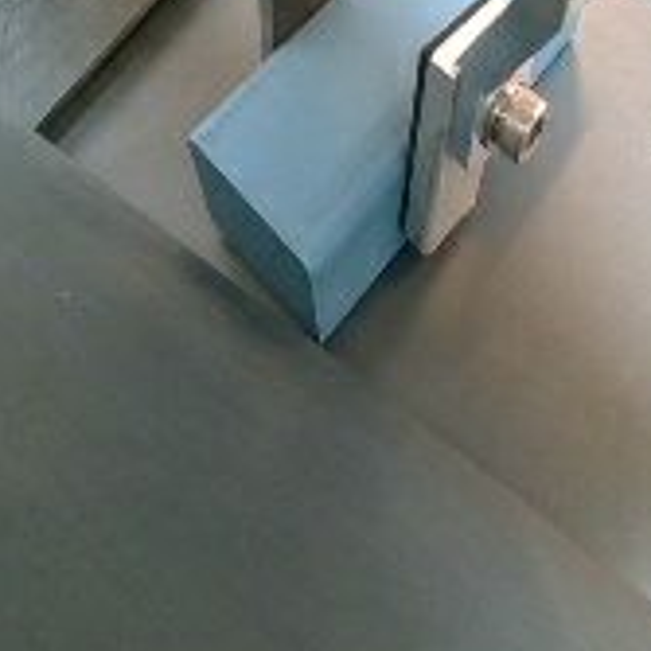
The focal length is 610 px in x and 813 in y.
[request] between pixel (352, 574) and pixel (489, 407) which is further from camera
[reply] pixel (489, 407)
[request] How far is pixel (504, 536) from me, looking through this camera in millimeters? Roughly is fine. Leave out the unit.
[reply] 100
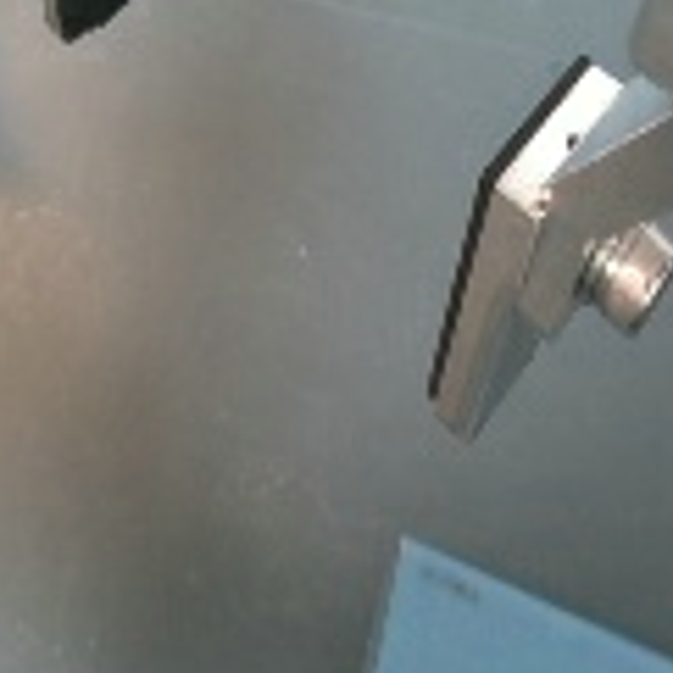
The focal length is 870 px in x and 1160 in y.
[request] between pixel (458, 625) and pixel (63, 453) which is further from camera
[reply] pixel (63, 453)
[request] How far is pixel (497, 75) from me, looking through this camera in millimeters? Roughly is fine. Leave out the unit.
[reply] 278
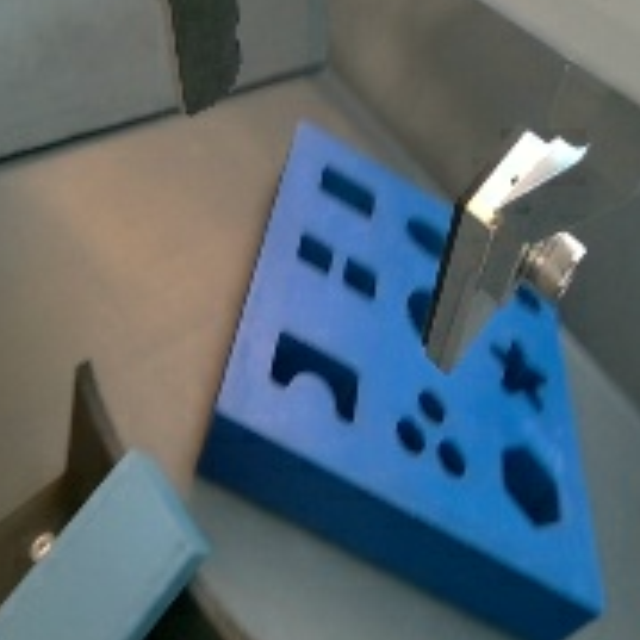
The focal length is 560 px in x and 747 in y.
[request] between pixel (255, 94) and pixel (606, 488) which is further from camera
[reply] pixel (255, 94)
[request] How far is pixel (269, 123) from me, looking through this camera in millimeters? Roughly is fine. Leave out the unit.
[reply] 520
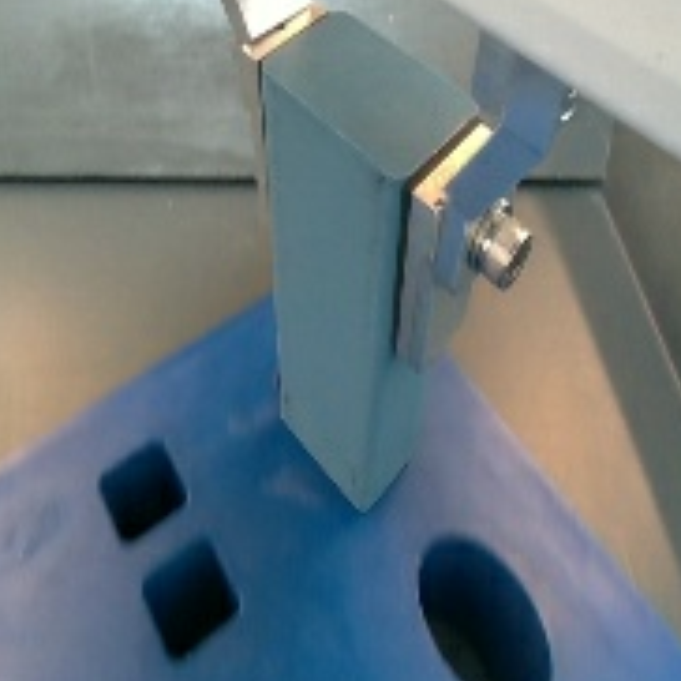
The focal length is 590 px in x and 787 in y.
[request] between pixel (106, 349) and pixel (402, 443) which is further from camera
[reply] pixel (106, 349)
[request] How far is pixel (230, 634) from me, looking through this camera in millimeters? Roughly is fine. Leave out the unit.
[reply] 163
